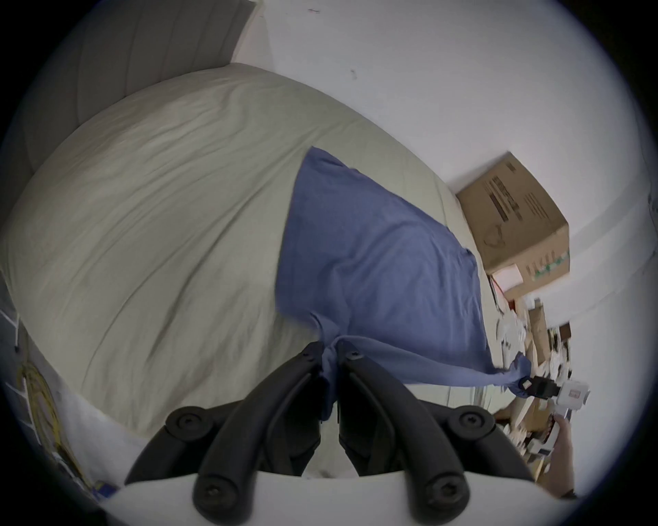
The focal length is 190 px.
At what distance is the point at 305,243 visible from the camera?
0.26 meters

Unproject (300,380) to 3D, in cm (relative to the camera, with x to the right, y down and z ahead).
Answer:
(-1.2, 5.0, 7.3)

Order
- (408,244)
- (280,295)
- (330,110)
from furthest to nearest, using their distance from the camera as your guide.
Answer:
(330,110)
(408,244)
(280,295)

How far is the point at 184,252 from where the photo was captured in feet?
0.57

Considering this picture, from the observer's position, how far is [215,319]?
0.17 metres

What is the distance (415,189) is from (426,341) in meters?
0.51

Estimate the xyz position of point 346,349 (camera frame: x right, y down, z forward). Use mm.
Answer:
(9, 45, 96)

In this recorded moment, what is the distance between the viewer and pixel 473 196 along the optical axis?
36.16 inches

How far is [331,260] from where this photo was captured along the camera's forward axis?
0.873ft

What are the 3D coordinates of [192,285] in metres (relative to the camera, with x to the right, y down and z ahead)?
(-0.140, 0.022, 0.167)

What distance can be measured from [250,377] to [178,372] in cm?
7.2

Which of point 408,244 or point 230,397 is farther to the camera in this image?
point 408,244

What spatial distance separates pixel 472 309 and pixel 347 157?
0.53 m

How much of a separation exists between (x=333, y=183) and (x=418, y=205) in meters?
0.32

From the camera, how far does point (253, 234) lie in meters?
0.23

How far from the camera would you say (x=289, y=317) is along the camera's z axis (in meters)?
0.21

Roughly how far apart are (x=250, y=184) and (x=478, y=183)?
1.27m

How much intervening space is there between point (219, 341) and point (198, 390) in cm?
5.4

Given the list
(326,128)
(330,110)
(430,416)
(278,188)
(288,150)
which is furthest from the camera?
(330,110)

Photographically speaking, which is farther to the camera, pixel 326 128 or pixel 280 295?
pixel 326 128

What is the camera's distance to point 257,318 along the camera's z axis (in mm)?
189

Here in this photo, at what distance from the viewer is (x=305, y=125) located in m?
0.43

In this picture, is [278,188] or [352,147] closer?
[278,188]
